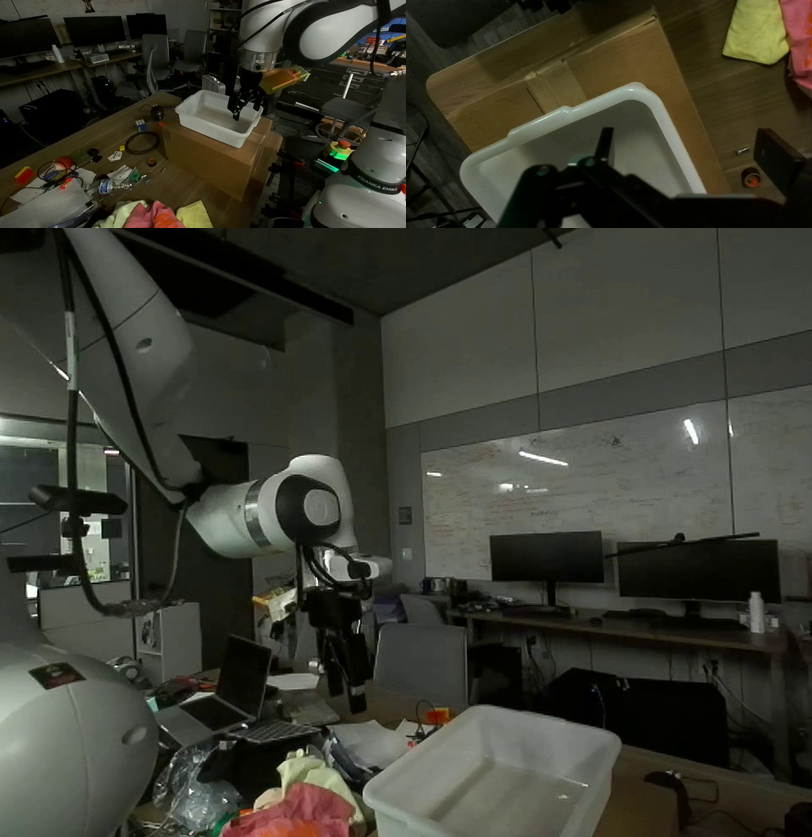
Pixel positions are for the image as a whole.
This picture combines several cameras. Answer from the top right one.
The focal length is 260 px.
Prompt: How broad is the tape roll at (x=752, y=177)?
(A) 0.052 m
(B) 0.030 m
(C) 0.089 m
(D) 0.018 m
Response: (A)

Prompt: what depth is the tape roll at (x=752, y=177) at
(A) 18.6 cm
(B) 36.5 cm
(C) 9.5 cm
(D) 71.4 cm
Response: (D)

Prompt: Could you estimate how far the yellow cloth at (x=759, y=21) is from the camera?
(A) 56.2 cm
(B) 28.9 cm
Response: (A)

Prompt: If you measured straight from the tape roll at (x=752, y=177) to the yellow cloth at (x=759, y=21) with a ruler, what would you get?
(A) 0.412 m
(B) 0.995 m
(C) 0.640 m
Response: (A)

